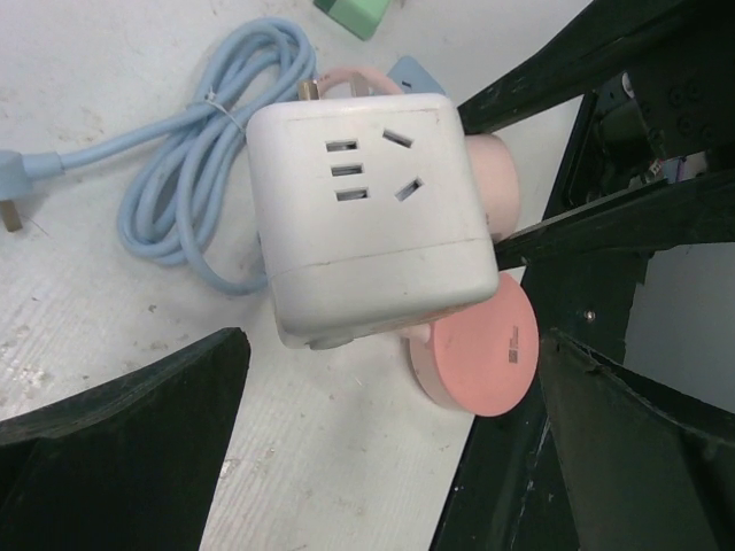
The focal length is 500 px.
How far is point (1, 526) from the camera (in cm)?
6.2
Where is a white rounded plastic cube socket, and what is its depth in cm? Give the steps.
Position in the image: (379, 257)
Edge pixels: (260, 234), (477, 191)
Size in the image = √((477 − 260)² + (234 − 191)²) = 221 px
Real size ≈ 5.6 cm
Depth = focal length × real size ÷ size in the image = 500 × 5.6 ÷ 221 = 12.7 cm
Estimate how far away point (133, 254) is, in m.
0.265
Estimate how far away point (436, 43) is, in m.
0.405
